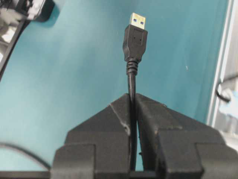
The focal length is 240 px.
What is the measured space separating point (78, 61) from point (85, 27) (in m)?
0.041

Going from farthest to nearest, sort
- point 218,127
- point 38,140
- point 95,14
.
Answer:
point 95,14
point 38,140
point 218,127

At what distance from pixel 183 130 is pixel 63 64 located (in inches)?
8.29

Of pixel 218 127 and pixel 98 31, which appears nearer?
pixel 218 127

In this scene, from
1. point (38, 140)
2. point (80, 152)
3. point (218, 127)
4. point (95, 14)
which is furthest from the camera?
point (95, 14)

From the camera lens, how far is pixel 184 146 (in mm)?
73

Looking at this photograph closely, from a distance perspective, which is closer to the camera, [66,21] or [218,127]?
[218,127]

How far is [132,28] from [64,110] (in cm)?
13.0

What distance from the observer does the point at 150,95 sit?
25.0cm

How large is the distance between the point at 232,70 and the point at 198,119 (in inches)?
2.23

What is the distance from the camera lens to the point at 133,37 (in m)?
0.164

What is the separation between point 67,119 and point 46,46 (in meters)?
0.089

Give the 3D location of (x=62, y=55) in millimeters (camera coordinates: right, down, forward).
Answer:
(-61, -42, 272)

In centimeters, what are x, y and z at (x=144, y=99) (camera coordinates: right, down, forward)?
(1.4, 0.4, 13.1)

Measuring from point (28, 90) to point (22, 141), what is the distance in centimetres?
5.4

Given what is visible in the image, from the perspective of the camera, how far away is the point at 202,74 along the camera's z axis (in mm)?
250

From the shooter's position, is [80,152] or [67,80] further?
[67,80]

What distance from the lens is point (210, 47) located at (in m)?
0.256

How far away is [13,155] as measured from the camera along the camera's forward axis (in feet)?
0.814

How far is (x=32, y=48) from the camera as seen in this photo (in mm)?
278

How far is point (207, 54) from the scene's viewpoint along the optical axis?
0.835 feet

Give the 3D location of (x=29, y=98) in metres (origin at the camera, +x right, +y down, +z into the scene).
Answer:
(-0.096, 0.006, 0.263)

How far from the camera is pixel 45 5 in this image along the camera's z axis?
0.268m
